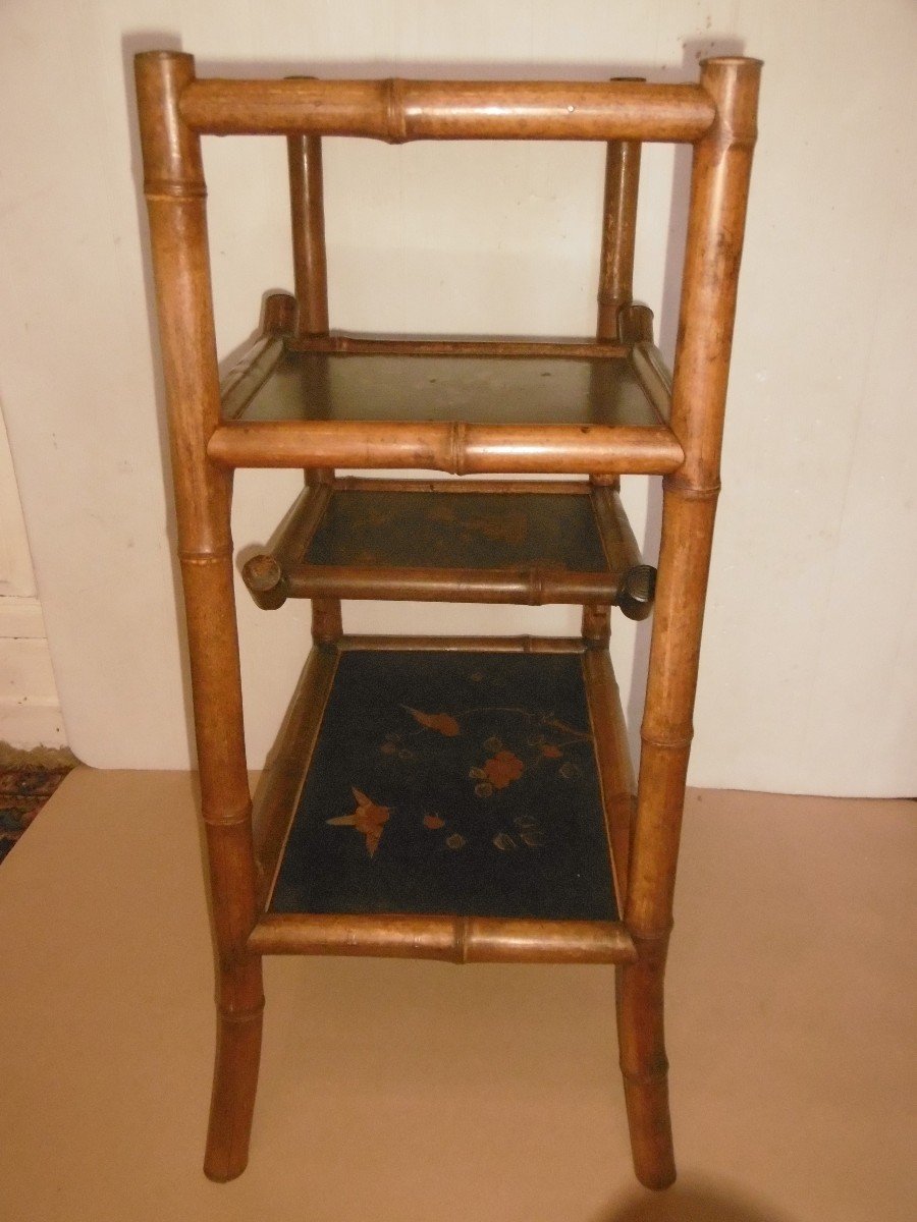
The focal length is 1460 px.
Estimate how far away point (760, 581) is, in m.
1.351
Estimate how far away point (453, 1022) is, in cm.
118.4
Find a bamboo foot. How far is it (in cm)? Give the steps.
Location: (646, 1063)
Edges: (636, 939), (655, 1187)
Apparent size = √((655 - 636)² + (1187 - 939)²) = 249 px
Real size ≈ 17.9 cm
Distance from the camera = focal length × real size / apparent size = 1460 × 17.9 / 249 = 105.0 cm
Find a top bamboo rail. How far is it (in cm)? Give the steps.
Location: (451, 110)
Edges: (179, 106), (715, 114)
Apparent size = √((715 - 179)² + (114 - 106)²) = 536 px
Real size ≈ 29.4 cm
Distance from the camera = focal length × real size / apparent size = 1460 × 29.4 / 536 = 80.1 cm
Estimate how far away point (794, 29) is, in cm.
113.8
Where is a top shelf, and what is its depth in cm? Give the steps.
Location: (447, 405)
Edges: (224, 402), (667, 409)
Apparent size = √((667 - 224)² + (409 - 402)²) = 443 px
Real size ≈ 28.9 cm
Distance from the camera = focal length × real size / apparent size = 1460 × 28.9 / 443 = 95.2 cm
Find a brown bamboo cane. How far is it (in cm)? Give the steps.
Location: (686, 597)
Edges: (643, 1178), (729, 57)
Apparent size = √((729 - 643)² + (1178 - 57)²) = 1124 px
Real size ≈ 69.1 cm
Distance from the camera = focal length × real size / apparent size = 1460 × 69.1 / 1124 = 89.8 cm
